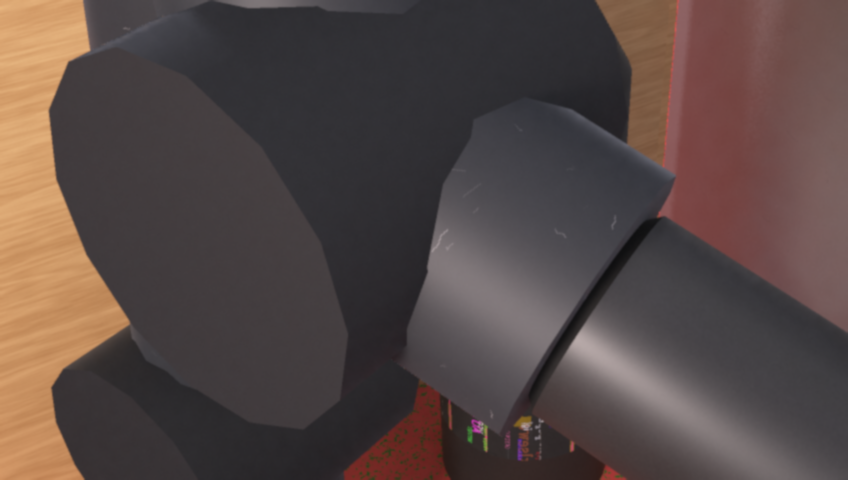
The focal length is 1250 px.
**Which is closer to the camera if you compare the surface at 492,432 and the surface at 388,243?
Options: the surface at 388,243 | the surface at 492,432**
the surface at 388,243

**Quick check: how far is the surface at 541,426 from the surface at 4,465?
Options: 0.53 m | 0.26 m**
0.26 m

**From the surface at 54,190, how far is the surface at 492,432?
Options: 0.08 m | 0.16 m | 0.23 m | 0.11 m**
0.23 m

**Say the depth of the surface at 52,371.
Options: 0.58 m | 1.12 m**
0.58 m

**Which is the closer of the two, the surface at 541,426 or the surface at 535,387?
Options: the surface at 541,426 | the surface at 535,387**
the surface at 535,387

**Report the depth value at the surface at 54,190.
Options: 0.94 m | 0.54 m | 0.31 m | 0.17 m**
0.54 m

